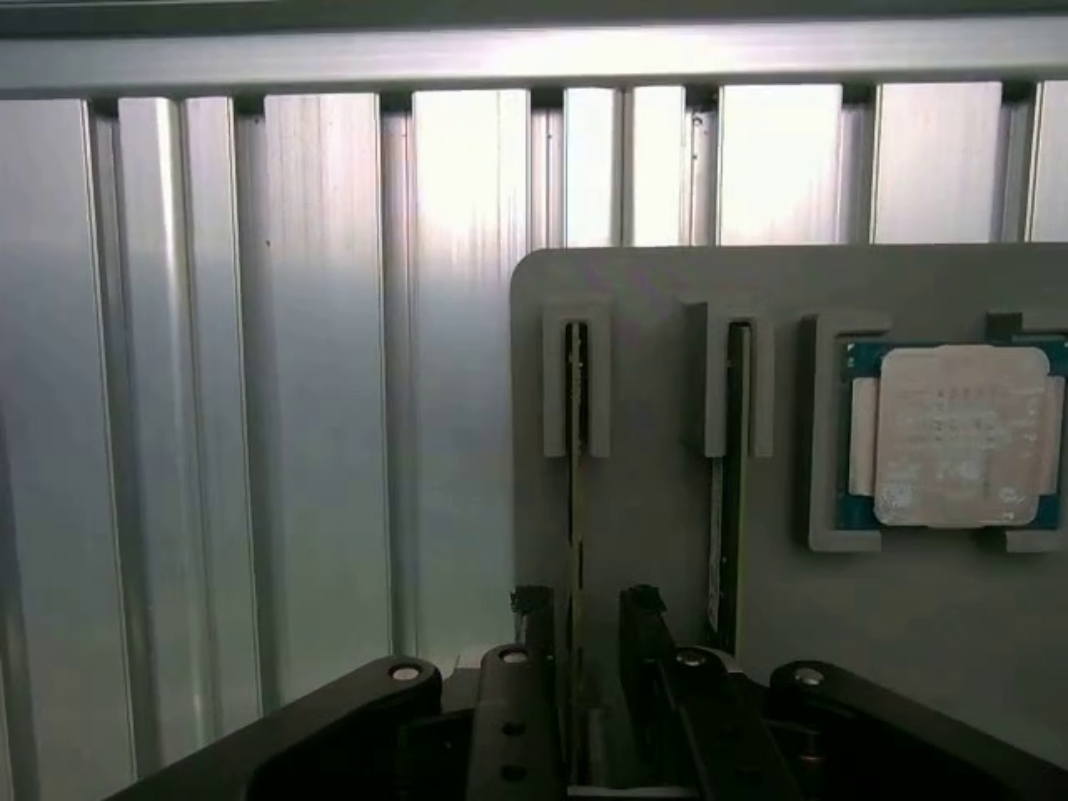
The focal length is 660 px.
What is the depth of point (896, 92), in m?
0.163
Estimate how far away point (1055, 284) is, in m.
0.160
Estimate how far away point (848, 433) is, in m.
0.153
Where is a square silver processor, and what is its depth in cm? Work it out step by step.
Pixel: (962, 434)
Edge pixels: (963, 528), (970, 346)
Size in pixels = sqrt((970 - 963)^2 + (528 - 346)^2) = 182 px
Real size: about 4.3 cm
Distance = focal length * real size / size in pixels = 660 * 4.3 / 182 = 15.6 cm
